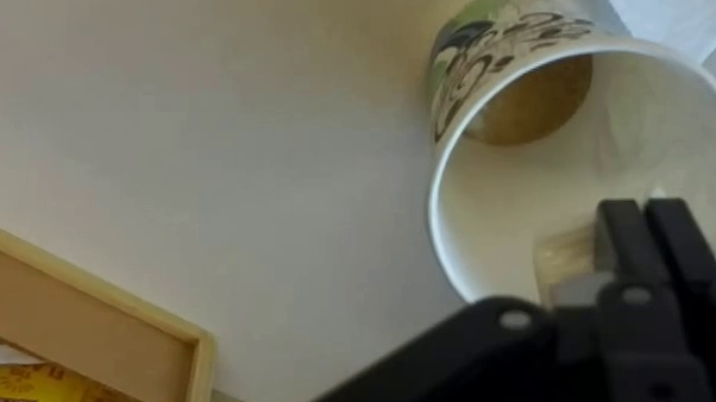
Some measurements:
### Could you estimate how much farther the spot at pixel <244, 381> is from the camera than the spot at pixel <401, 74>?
~7.1 cm

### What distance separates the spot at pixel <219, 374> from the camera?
~39.9 cm

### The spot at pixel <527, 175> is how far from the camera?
~32.6 cm

